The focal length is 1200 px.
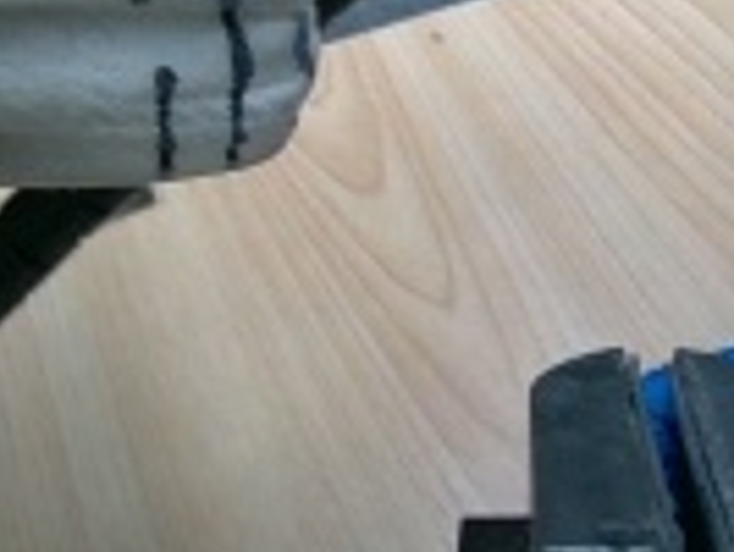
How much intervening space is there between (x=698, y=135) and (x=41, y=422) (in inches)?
6.06

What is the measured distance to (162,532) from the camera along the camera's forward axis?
0.712 feet

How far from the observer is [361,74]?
12.04 inches

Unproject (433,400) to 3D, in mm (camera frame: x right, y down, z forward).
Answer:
(13, 24, 228)

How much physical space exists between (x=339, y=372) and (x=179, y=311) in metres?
0.039

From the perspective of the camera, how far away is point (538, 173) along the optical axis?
0.886ft

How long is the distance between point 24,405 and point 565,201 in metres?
0.118

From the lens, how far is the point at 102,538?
0.715 ft

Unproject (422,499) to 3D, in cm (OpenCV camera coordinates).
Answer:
(1.0, 4.0, 21.3)

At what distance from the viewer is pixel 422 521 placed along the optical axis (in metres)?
0.209

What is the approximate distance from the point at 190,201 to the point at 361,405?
75mm

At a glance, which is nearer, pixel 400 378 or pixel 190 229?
pixel 400 378

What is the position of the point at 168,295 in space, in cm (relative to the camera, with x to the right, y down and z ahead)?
(-4.0, 0.5, 25.9)

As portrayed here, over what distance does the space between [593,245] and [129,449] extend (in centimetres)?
10.2

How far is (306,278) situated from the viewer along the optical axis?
257 mm

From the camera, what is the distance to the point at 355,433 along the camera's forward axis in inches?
8.88

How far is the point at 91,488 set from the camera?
0.226 meters

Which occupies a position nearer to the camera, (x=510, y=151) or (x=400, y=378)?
(x=400, y=378)

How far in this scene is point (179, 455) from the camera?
0.229m

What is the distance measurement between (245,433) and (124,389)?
0.029 m
